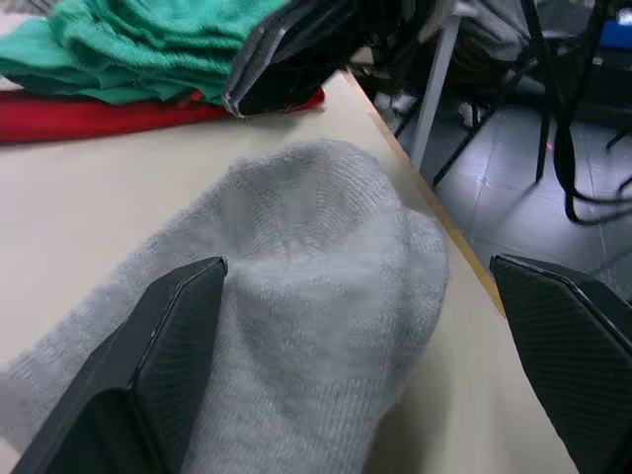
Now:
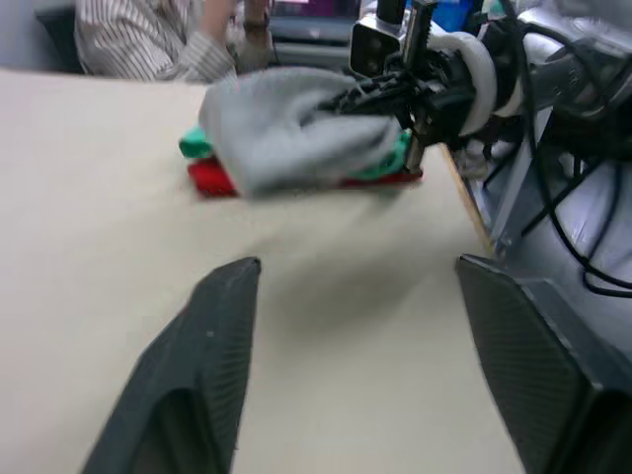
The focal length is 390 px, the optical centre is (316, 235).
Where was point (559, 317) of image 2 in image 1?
on the gripper
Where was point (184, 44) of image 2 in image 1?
out of view
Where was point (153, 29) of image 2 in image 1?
out of view
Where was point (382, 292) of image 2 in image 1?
hidden
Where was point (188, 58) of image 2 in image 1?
out of view
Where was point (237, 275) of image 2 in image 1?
on the gripper
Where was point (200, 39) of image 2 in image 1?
out of view
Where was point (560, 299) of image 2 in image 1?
on the gripper
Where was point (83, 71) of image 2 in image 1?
out of view
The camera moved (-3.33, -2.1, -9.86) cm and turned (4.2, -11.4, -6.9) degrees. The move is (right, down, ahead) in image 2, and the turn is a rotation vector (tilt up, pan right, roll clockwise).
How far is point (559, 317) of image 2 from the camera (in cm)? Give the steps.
In image 1: it moves with the camera, so can't triangulate
Depth by eye ≈ 6.4 cm
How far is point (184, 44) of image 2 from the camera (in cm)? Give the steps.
In image 1: out of view, so can't triangulate
Depth by eye ≈ 83.4 cm
